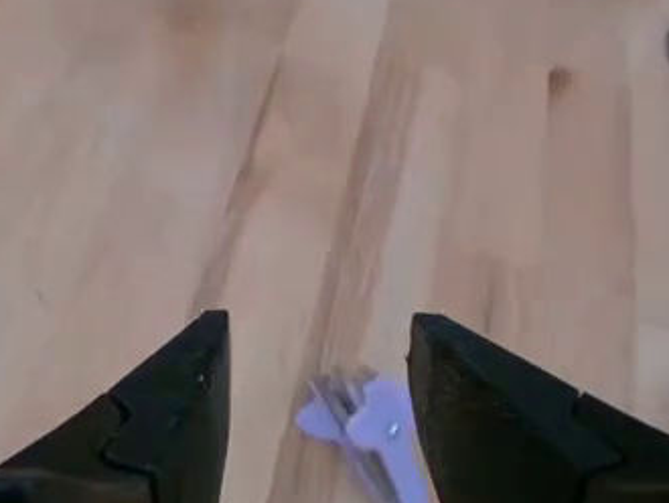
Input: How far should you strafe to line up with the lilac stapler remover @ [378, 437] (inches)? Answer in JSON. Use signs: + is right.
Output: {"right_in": 1.2}
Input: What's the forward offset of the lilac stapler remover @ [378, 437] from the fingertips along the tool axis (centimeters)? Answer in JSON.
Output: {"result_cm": 7.7}
